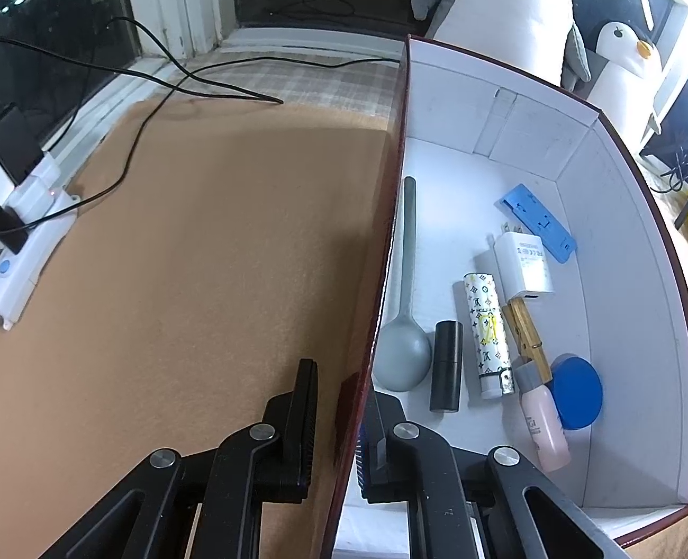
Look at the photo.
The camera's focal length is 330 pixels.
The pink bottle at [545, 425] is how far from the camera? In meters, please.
0.152 meters
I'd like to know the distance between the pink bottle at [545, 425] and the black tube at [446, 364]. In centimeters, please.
7.6 centimeters
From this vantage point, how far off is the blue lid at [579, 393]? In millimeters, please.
164 millimeters
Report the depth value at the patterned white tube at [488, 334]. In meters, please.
0.183 meters
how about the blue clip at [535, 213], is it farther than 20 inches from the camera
no
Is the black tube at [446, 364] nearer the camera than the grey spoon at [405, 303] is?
yes
